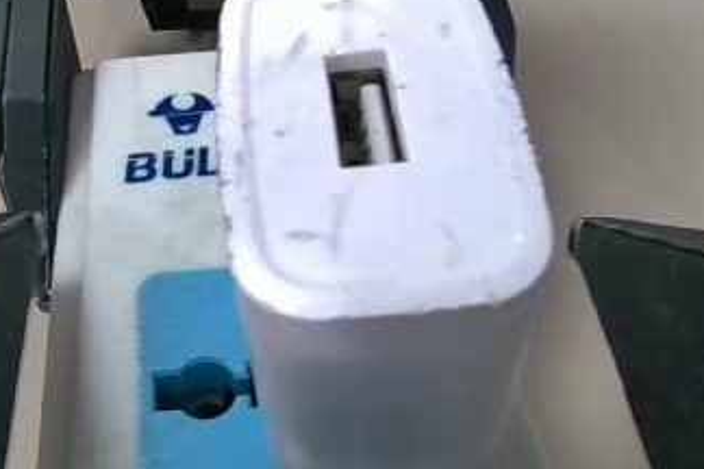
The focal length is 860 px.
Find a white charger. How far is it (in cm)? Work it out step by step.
Location: (383, 196)
Endpoints: (231, 270), (549, 226)
Span in pixels = √((549 - 231)² + (270 - 226)²) = 321 px
Actual span ≈ 2.7 cm
Distance from the camera = focal length × actual span / span in pixels = 860 × 2.7 / 321 = 7.2 cm
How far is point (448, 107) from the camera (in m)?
0.081
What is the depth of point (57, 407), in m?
0.108
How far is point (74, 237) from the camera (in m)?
0.126
